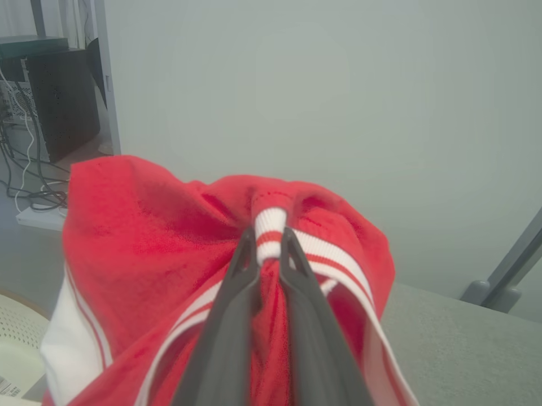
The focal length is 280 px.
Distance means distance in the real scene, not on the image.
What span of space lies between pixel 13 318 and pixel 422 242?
89.5 centimetres

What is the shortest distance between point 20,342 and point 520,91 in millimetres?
1084

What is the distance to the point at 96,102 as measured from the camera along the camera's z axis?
1646 millimetres

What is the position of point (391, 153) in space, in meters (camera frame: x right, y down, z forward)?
(0.240, -0.100, 0.557)

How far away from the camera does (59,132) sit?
1.34 m

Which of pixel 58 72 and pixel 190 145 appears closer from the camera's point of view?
pixel 190 145

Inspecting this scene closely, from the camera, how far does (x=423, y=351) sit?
283 millimetres

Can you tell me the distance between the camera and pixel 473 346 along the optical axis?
29.9 centimetres

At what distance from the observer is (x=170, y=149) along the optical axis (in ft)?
2.30

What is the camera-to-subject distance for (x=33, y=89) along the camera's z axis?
1.13 metres

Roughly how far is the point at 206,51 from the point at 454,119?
1.615 ft

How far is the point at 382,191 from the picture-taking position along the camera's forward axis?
59.5cm

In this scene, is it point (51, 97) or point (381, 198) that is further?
point (51, 97)

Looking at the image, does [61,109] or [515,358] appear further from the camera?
[61,109]

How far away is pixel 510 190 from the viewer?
1.717ft

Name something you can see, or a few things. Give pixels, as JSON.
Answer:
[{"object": "garment", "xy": [139, 225]}]

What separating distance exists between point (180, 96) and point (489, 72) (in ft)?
1.95

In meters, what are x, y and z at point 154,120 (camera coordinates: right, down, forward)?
(-0.280, -0.198, 0.678)
